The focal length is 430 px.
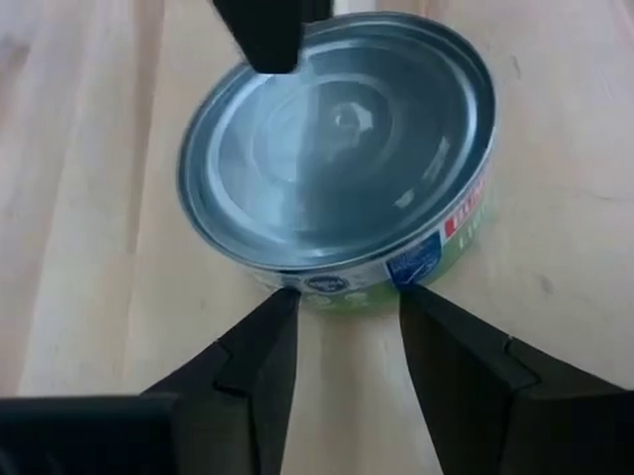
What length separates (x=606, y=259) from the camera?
0.400 ft

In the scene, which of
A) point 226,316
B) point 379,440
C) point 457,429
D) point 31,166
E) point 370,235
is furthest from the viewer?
point 31,166

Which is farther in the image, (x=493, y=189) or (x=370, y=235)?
(x=493, y=189)

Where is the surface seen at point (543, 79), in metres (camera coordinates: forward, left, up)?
(0.149, -0.079, 0.055)

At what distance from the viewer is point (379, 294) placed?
0.117 meters

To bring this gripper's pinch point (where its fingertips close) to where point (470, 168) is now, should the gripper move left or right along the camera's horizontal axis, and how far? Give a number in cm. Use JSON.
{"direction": "right", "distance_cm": 2.5}

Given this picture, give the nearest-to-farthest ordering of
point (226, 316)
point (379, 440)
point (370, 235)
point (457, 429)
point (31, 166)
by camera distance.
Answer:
point (457, 429) < point (370, 235) < point (379, 440) < point (226, 316) < point (31, 166)

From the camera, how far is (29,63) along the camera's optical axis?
25.4cm

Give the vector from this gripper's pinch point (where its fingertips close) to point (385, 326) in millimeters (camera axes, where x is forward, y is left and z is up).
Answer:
(24, -11, -9)

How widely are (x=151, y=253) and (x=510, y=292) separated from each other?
0.430ft

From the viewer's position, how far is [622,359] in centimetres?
11.2

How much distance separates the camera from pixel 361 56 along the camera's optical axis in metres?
0.120

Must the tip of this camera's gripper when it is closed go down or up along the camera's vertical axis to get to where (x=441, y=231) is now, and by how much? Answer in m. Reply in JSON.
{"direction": "up", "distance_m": 0.020}

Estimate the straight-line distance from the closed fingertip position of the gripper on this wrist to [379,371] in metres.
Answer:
0.030

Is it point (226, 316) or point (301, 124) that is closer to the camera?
point (301, 124)

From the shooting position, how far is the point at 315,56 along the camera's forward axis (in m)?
0.124

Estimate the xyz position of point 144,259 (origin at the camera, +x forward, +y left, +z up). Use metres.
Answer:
(0.171, 0.069, -0.009)

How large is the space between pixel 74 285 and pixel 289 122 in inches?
4.76

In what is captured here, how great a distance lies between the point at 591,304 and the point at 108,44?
25.9cm

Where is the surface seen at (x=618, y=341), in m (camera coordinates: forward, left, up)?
(0.114, -0.080, -0.028)

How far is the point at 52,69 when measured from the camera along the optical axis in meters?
0.245

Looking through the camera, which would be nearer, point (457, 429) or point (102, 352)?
point (457, 429)

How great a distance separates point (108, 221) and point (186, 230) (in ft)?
0.135

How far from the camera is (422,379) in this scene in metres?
0.091

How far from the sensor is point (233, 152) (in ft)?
0.386

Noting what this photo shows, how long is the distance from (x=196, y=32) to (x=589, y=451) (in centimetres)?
23.4

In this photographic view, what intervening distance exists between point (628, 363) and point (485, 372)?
73mm
